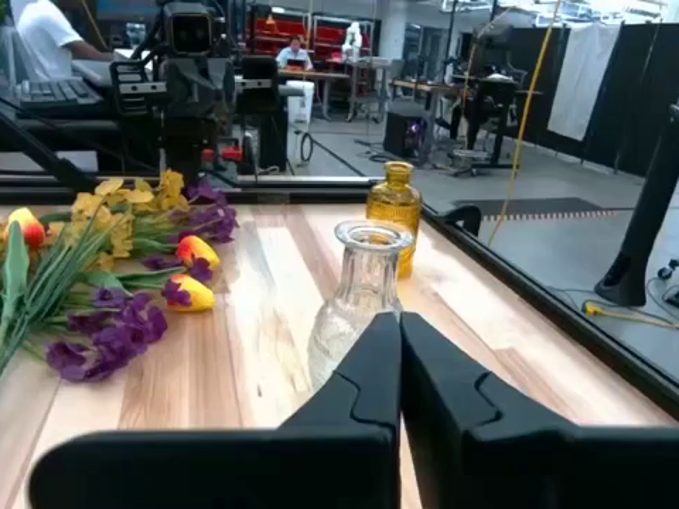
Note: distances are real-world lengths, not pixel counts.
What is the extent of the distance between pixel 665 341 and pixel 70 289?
2.651m

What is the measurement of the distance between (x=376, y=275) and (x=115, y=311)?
217 mm

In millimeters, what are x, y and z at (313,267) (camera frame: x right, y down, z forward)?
(-28, 15, 508)

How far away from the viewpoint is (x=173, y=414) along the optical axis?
0.986 feet

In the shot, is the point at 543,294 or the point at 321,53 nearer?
the point at 543,294

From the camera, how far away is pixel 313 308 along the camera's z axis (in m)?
0.433

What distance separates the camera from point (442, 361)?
77mm

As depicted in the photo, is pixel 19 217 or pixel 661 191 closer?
pixel 19 217

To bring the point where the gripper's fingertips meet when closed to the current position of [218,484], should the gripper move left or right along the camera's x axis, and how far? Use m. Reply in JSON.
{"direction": "left", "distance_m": 0.023}

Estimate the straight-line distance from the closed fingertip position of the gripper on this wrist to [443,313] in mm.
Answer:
355

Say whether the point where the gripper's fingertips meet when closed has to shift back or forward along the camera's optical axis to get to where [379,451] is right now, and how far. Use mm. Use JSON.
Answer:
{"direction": "back", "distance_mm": 73}

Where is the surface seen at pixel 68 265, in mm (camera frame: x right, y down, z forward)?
(-237, 9, 404)

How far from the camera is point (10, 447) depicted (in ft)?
0.874

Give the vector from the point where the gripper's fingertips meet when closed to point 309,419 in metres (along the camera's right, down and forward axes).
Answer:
(-0.018, 0.002, -0.049)

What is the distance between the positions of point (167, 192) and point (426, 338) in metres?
0.567

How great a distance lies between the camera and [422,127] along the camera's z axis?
4620 mm

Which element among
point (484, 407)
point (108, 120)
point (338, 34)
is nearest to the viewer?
point (484, 407)

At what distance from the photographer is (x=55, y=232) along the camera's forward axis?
1.519ft

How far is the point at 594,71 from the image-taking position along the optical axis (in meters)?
4.663

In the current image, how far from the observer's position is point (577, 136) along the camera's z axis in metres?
4.922

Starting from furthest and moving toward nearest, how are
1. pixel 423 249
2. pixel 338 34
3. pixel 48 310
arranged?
1. pixel 338 34
2. pixel 423 249
3. pixel 48 310

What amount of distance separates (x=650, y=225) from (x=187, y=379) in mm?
2925

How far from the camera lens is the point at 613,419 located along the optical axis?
0.336 m

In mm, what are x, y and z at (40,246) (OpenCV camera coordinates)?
(-289, -8, 447)

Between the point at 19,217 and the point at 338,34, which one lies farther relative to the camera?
the point at 338,34

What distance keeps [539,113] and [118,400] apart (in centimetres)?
565.5

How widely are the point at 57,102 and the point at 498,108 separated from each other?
4315 mm
